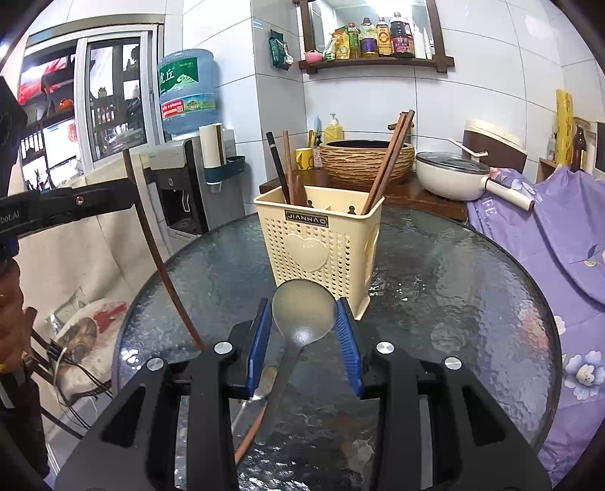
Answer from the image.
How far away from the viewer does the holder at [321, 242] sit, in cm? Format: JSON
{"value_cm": 24.8}
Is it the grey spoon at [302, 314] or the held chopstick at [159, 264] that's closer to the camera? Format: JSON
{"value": "grey spoon"}
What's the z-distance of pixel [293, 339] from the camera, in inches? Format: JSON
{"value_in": 4.7}
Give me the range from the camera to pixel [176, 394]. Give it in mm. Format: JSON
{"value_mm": 61}
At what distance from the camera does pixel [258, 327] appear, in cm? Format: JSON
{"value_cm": 9.5}
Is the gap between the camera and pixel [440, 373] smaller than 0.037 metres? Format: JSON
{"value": false}
